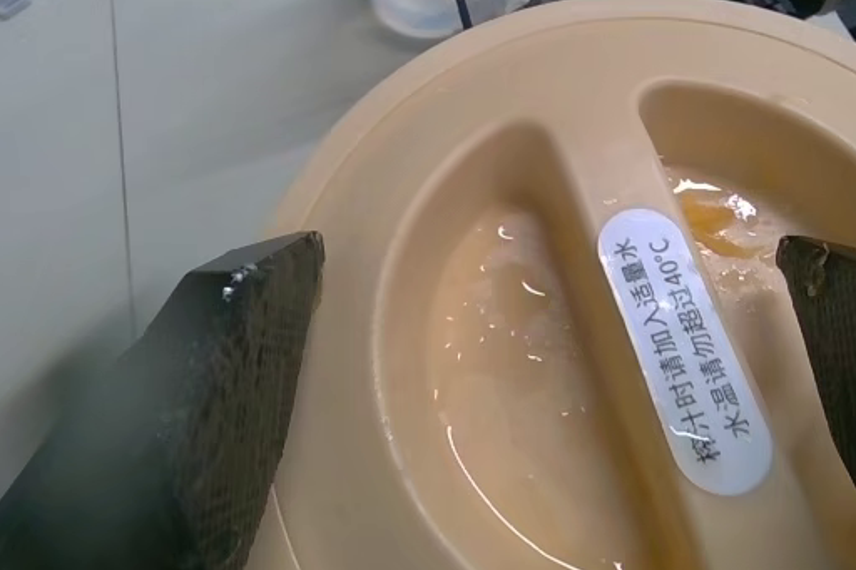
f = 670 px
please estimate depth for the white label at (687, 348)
roughly 9.1 centimeters
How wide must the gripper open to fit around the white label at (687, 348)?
roughly 1.3 centimeters
